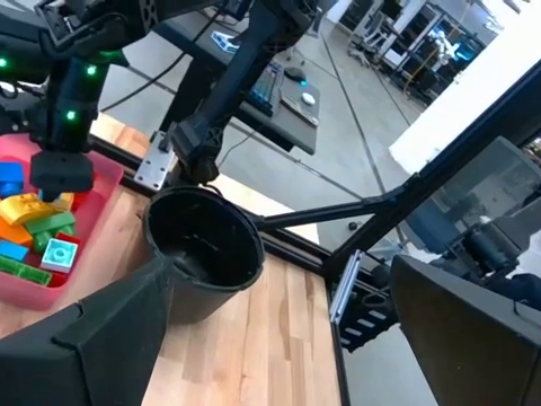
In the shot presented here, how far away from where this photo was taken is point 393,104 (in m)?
5.471

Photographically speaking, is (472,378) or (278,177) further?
(278,177)

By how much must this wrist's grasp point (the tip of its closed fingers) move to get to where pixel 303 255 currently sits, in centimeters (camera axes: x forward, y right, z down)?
(67.6, 6.6, 9.2)

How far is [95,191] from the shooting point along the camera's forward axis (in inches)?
22.31

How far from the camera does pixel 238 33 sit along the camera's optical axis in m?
1.067

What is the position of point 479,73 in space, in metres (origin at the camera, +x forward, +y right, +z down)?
(3.663, 2.043, -1.263)

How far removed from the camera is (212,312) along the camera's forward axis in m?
0.520

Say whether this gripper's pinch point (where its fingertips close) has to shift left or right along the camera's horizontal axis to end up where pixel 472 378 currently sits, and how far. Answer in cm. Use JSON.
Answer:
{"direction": "right", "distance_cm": 3.7}

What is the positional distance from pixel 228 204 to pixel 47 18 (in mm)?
322

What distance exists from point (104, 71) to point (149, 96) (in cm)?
233.5

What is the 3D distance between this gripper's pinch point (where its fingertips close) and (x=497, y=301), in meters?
0.054

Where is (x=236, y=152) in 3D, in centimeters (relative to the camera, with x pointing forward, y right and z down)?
(264.5, -25.2, -36.3)

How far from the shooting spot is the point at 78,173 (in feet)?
1.291

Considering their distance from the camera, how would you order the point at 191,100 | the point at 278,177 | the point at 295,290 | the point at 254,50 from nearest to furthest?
the point at 254,50 < the point at 295,290 < the point at 191,100 < the point at 278,177

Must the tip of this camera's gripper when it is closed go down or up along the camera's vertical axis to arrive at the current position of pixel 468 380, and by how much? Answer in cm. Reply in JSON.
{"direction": "down", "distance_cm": 1.7}

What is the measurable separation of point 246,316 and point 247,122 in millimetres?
604

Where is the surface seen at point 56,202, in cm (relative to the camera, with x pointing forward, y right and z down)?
(48.7, -29.5, -0.1)

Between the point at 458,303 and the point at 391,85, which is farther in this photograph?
the point at 391,85

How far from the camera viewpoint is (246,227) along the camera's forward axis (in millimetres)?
558

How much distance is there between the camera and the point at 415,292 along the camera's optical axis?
0.095 metres

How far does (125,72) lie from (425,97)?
437.4cm

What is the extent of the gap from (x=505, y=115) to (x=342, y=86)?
5.077m

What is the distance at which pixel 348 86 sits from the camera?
17.211 feet

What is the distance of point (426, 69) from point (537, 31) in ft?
6.451

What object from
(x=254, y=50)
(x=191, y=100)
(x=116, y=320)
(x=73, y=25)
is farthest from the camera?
(x=191, y=100)

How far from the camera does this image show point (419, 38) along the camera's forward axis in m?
5.078

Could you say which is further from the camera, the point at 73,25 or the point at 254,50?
the point at 254,50
